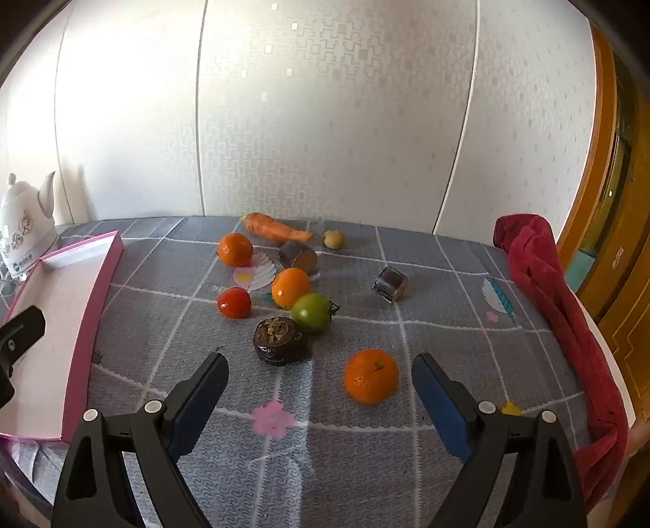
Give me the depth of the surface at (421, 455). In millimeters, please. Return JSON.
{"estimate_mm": 137}
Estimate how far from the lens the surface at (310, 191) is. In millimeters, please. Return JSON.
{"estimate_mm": 364}
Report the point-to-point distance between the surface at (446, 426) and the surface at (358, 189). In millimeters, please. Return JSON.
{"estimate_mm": 351}
